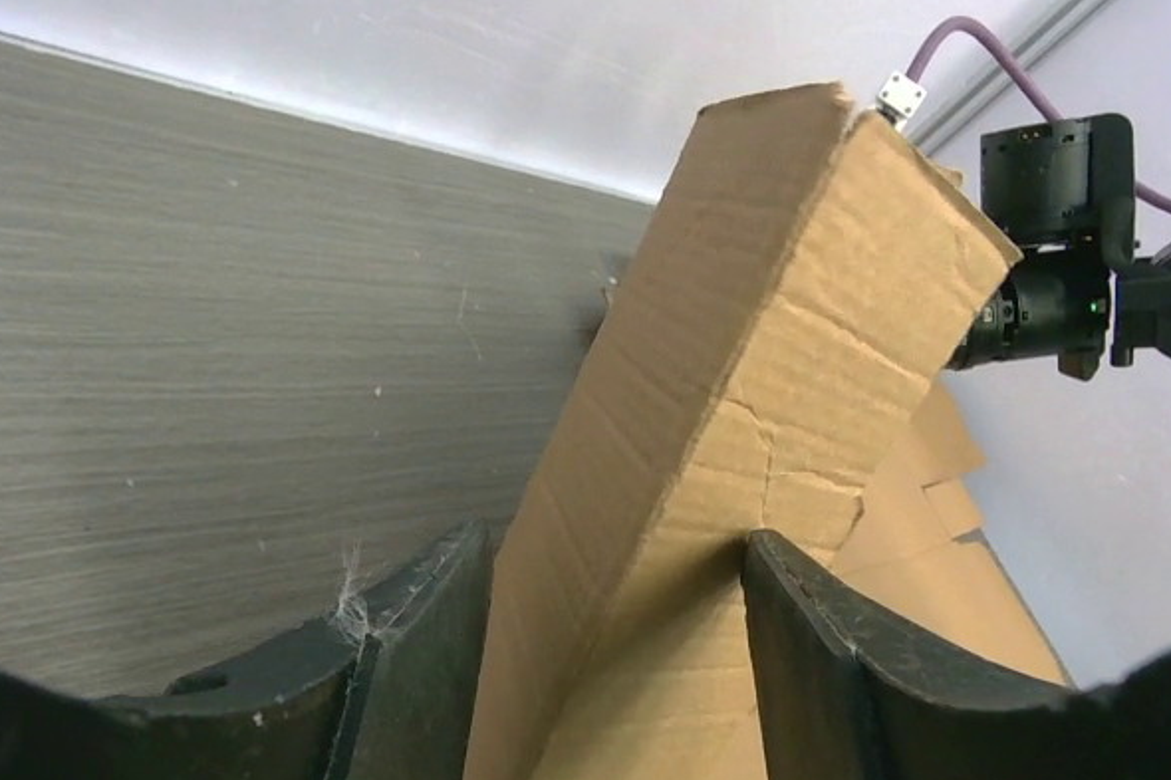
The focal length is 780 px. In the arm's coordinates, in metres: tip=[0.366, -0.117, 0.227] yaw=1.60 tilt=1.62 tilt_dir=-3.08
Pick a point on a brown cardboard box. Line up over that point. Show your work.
Brown cardboard box: at (812, 270)
Spot straight below the gripper: (611, 532)
Offset right in the image ≈ -0.002 m
Offset up in the image ≈ 0.017 m
Image right, in the arm's axes = (cos(yaw), sin(yaw)) = (cos(1.60), sin(1.60)) = (-0.029, 1.000)
Image up, in the arm's axes = (-sin(yaw), cos(yaw)) = (-1.000, -0.029)
Move = offset right × image right + offset up × image up = -0.002 × (-0.029, 1.000) + 0.017 × (-1.000, -0.029) = (-0.017, -0.002) m
Target = tip + move = (0.366, -0.117) + (-0.017, -0.002) = (0.349, -0.119) m
Distance to move = √((-0.017)² + (-0.002)²) = 0.017 m
Lined up before the move (within 0.02 m)? 0.017 < 0.02, so yes
